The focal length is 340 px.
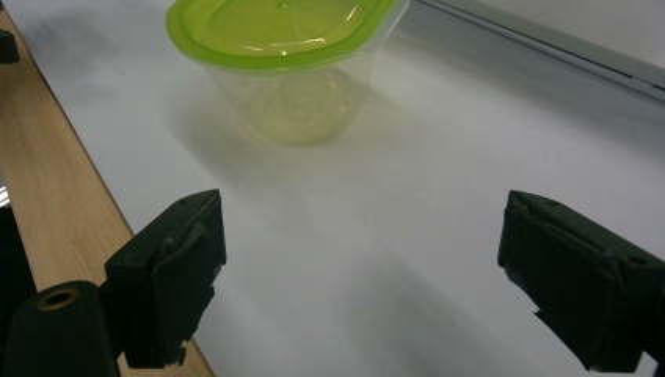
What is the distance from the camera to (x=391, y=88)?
21.1 cm

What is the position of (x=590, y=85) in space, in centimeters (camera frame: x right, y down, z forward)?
(14.8, -5.9, 19.4)

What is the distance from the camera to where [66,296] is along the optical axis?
0.06 m

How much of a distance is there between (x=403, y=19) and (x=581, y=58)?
117mm

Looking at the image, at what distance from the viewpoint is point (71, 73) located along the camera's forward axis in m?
0.26

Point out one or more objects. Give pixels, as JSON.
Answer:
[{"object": "tub", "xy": [289, 71]}]

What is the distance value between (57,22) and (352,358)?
36.9cm

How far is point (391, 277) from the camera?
145mm

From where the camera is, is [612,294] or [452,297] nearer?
[612,294]

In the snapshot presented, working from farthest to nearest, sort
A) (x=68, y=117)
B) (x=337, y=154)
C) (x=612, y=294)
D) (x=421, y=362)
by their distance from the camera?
(x=68, y=117) > (x=337, y=154) > (x=421, y=362) > (x=612, y=294)

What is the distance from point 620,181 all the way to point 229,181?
192 mm

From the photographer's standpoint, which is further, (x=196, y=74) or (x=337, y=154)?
(x=196, y=74)

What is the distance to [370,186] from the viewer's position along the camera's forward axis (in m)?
0.17

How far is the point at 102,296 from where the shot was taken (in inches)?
2.42

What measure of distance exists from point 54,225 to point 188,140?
0.09 meters

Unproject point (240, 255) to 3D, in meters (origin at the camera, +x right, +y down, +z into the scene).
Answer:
(-0.042, 0.031, 0.159)

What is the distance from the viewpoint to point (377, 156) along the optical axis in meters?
0.18

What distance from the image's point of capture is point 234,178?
0.19 meters
